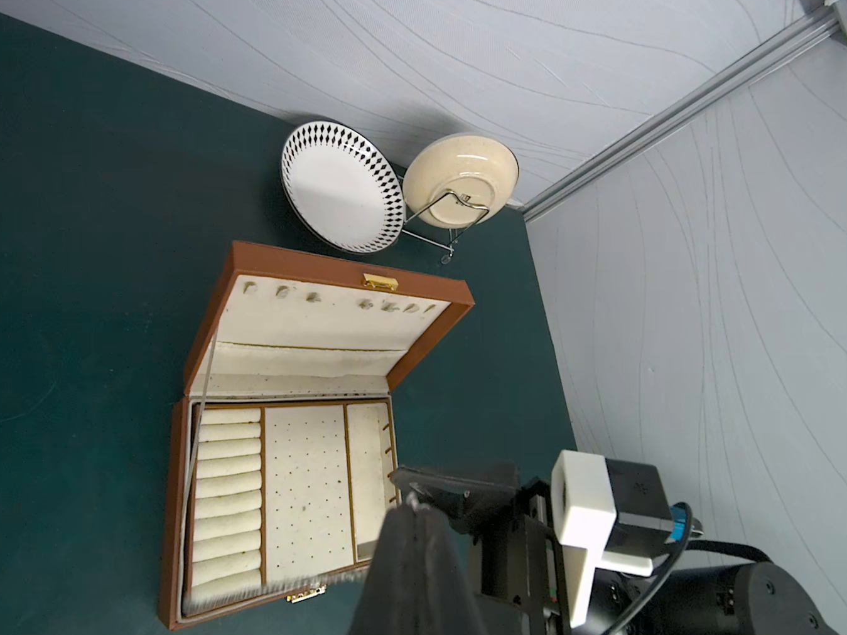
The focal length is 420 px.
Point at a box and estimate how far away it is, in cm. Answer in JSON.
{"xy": [317, 329], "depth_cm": 40.3}
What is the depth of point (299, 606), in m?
0.433
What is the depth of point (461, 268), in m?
0.769
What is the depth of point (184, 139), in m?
0.528
